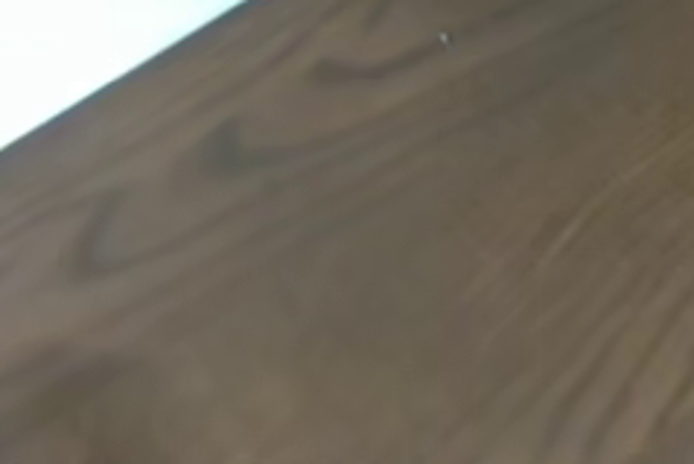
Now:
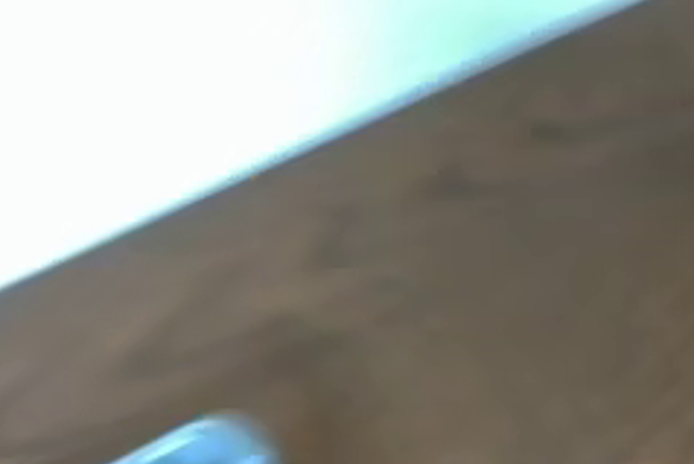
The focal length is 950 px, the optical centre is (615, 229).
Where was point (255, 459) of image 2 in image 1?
out of view
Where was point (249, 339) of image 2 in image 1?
[4, 381]
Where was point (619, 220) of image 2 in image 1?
[436, 175]
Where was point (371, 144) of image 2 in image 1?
[121, 113]
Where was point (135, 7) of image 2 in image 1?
out of view
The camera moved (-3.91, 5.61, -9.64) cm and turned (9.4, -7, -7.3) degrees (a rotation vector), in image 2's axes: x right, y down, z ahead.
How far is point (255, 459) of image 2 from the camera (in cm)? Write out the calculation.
Match in image 1: out of view, so can't triangulate
Depth ~ 46.6 cm
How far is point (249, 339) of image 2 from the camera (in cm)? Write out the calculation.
Match in image 1: (4, 381)
Lens distortion: too large to triangulate
Depth ~ 62.6 cm
